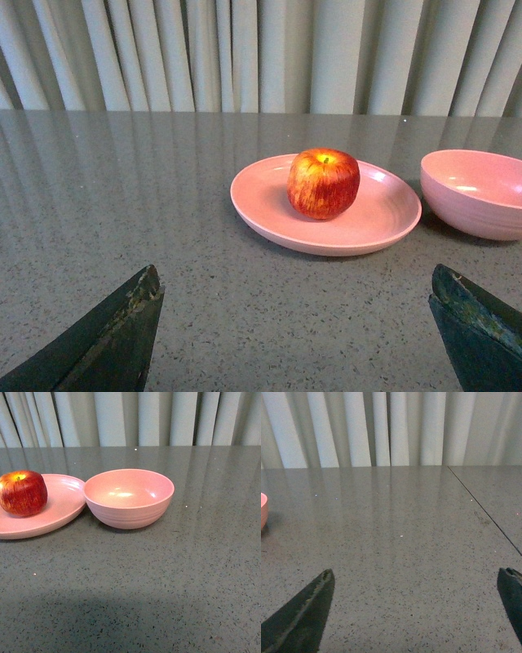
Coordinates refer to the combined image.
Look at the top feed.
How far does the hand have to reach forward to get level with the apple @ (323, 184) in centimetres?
19 centimeters

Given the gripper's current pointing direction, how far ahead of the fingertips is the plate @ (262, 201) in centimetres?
23 centimeters

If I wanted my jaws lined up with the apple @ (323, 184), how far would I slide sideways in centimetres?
right: 5 centimeters

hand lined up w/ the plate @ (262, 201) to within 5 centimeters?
no

